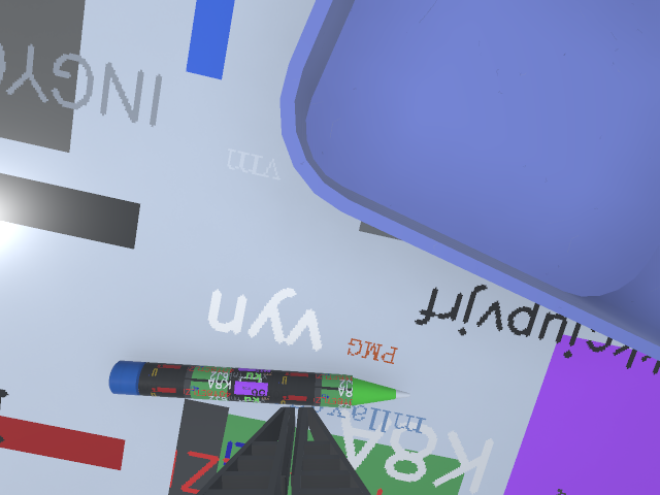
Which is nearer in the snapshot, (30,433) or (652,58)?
(652,58)

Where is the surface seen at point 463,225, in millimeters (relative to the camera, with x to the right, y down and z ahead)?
(51, -8, 167)

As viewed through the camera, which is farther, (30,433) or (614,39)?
(30,433)

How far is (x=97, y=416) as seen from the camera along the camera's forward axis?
186 millimetres

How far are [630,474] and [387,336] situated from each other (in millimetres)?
126

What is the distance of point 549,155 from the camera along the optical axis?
162 mm

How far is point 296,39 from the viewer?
0.513ft

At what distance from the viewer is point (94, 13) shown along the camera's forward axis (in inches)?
6.08

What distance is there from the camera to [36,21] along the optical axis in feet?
0.508

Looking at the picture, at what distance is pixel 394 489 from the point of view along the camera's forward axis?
0.634 ft

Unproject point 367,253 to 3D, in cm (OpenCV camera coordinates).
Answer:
(1.5, 0.2, 17.2)

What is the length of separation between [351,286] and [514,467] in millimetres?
109

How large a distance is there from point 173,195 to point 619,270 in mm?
174

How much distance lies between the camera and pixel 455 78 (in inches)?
6.15

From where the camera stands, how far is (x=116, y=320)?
177mm

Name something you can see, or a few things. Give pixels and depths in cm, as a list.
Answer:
- marker (245,385): 17.0 cm
- bin (495,142): 16.1 cm

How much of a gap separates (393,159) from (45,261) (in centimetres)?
14.0
